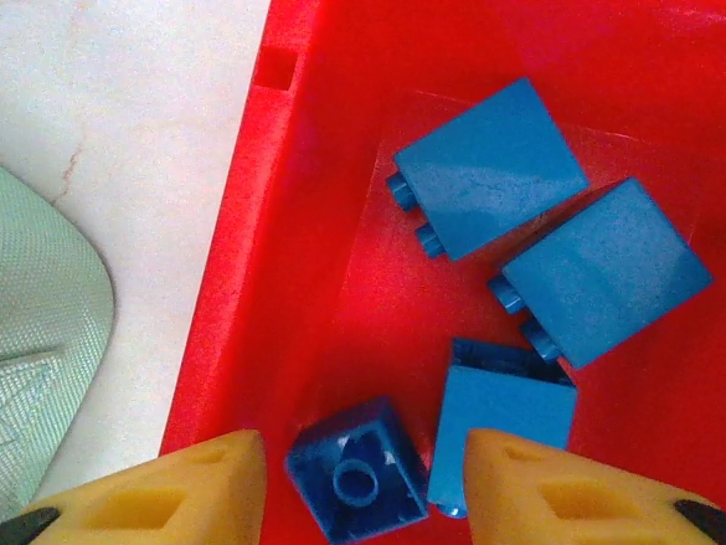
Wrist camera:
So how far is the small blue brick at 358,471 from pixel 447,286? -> 2.4 inches
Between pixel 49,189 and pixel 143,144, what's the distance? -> 1.7 inches
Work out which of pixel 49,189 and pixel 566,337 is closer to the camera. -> pixel 566,337
